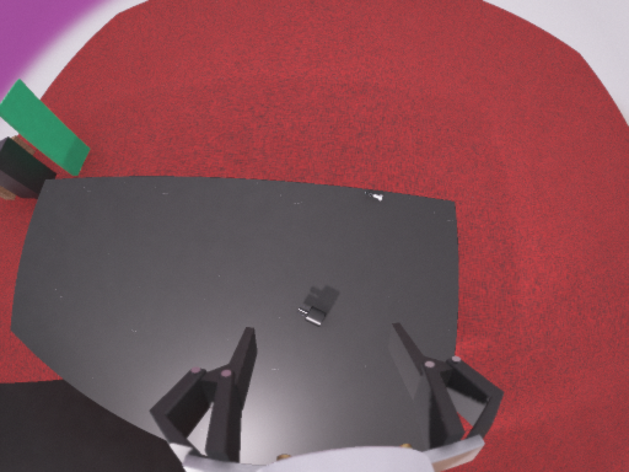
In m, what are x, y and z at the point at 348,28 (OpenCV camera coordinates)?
(0.276, -1.689, 1.624)

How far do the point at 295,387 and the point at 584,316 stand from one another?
5.685 feet

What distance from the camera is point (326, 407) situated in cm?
35.3

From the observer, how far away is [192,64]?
5.079 feet

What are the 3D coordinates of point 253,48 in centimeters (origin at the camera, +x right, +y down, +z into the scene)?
(-45.9, -141.5, 155.8)

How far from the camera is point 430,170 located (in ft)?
3.85

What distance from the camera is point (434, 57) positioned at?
150.0 centimetres

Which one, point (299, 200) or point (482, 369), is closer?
point (299, 200)

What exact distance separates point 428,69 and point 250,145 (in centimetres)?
135.5

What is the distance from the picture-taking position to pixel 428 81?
4.572 feet

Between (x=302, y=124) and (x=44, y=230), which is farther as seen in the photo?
(x=302, y=124)

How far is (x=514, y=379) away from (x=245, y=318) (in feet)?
4.16

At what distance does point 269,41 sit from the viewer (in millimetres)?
1584

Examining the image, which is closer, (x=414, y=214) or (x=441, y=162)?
(x=414, y=214)

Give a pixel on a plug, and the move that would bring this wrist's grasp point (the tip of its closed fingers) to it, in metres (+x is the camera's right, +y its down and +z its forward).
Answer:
(313, 315), offset (-0.007, 0.054, 0.223)

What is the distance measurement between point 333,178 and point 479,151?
0.88 meters

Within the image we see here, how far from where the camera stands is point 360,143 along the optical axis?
1228 mm

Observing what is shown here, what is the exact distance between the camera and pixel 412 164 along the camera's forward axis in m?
1.18
